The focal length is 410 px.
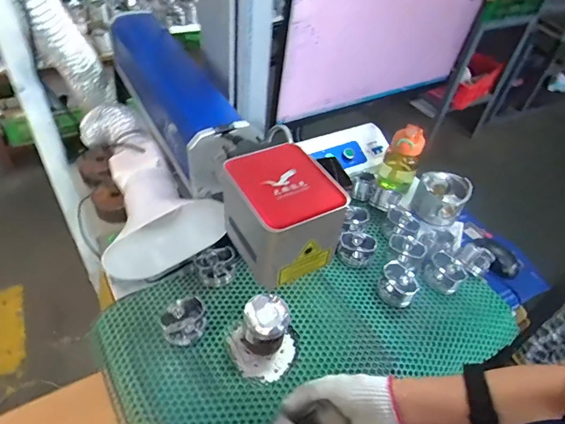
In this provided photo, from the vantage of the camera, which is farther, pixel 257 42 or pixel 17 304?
pixel 17 304

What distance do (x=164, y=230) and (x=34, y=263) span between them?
7.247 feet

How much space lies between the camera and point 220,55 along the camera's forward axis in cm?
68.8

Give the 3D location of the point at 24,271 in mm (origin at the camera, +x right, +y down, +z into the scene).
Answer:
(-1505, 345, 2399)

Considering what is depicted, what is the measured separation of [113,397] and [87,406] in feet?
2.387

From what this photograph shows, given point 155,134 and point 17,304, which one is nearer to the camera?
point 155,134

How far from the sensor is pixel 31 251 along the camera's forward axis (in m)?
2.403

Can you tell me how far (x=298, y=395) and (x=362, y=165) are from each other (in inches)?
30.63

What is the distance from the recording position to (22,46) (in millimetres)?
625

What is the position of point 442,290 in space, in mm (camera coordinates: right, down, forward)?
(322, 157, 824)

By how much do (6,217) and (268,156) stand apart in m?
2.370

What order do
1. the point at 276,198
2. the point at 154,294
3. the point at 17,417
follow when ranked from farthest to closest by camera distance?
the point at 17,417
the point at 154,294
the point at 276,198

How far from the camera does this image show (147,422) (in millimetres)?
607

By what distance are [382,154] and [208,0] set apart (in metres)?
0.646

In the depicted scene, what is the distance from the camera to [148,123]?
2.334 ft

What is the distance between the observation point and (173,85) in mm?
696

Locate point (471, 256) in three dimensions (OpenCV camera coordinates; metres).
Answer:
(0.395, 0.094, 0.860)

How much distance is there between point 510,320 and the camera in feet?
2.806

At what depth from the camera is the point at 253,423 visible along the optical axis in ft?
2.016

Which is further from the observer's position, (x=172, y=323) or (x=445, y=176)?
(x=445, y=176)

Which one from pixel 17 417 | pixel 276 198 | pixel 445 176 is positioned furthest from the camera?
pixel 17 417

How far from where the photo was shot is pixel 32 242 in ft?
7.901

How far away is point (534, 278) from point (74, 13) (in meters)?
2.312
